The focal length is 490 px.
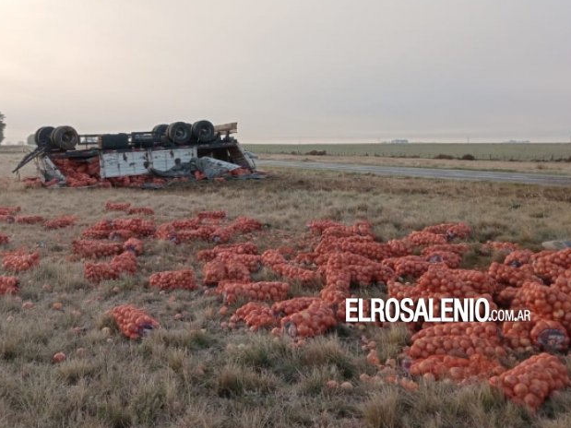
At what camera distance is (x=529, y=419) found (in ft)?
11.6

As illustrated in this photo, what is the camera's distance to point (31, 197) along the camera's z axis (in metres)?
18.4

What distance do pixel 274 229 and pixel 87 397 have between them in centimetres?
803

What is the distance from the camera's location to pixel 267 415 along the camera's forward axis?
145 inches

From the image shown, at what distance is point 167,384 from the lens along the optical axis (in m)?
4.01

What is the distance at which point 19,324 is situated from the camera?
5383 mm

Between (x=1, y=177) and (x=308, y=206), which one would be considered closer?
(x=308, y=206)

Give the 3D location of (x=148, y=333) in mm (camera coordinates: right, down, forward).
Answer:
(-1440, 1259, 5172)

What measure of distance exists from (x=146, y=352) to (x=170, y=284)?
2.29 metres

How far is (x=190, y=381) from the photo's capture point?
4.21 meters

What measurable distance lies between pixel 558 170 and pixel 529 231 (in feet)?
92.6

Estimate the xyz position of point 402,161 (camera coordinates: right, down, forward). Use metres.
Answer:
(12.19, -5.43, 51.36)

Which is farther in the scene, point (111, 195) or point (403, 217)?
point (111, 195)

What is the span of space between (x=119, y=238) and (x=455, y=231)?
23.4 ft

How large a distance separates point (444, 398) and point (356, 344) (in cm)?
141

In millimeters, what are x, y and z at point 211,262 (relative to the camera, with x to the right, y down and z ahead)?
(-1170, 767, 7779)

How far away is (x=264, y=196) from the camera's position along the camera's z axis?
17941 mm

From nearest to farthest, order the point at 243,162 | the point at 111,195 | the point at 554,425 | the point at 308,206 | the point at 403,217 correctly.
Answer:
the point at 554,425, the point at 403,217, the point at 308,206, the point at 111,195, the point at 243,162

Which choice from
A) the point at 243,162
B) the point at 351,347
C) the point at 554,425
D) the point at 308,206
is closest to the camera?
the point at 554,425

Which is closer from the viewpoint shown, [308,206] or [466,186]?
[308,206]

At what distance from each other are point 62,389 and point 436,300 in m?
3.80

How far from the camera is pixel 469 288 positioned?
571cm

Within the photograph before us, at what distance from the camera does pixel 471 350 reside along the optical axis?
445cm
